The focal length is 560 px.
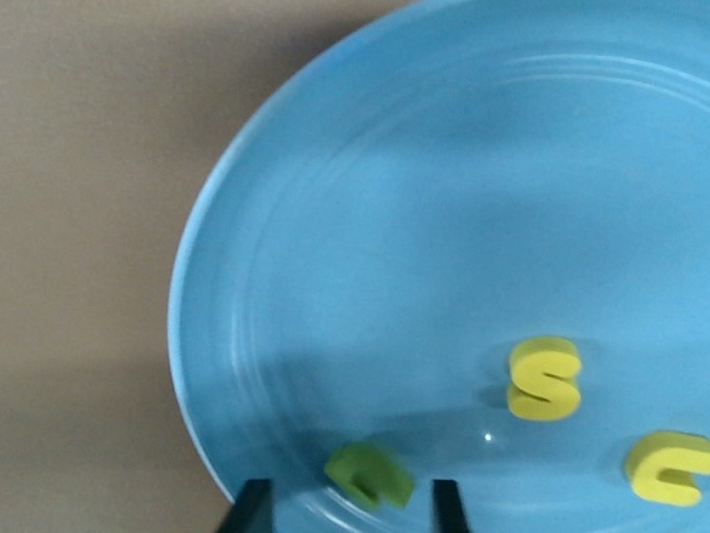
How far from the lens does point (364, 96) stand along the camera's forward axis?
121 mm

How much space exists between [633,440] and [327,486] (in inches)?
3.72

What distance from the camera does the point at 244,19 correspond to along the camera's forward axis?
13.1cm

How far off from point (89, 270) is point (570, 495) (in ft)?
0.528

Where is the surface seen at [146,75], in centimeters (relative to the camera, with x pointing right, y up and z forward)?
(-5.0, 4.6, 13.9)

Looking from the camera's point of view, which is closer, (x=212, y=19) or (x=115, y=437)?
(x=212, y=19)

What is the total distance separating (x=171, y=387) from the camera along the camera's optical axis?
6.97 inches

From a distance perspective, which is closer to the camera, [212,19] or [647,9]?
[647,9]

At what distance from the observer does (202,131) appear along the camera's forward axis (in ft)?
0.469

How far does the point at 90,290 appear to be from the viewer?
0.544 feet

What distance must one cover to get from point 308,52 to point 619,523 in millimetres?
168

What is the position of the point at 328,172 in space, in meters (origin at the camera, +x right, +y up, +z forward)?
(-0.006, 0.022, 0.132)

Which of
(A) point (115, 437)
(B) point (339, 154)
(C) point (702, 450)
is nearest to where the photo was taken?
(B) point (339, 154)

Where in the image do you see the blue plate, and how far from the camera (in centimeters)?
(639, 165), 12.6 centimeters

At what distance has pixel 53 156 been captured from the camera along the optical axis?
0.494 feet

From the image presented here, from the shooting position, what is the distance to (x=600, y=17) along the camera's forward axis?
10.8cm

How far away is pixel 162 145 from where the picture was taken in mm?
145

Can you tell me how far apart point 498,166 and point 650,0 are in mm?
44
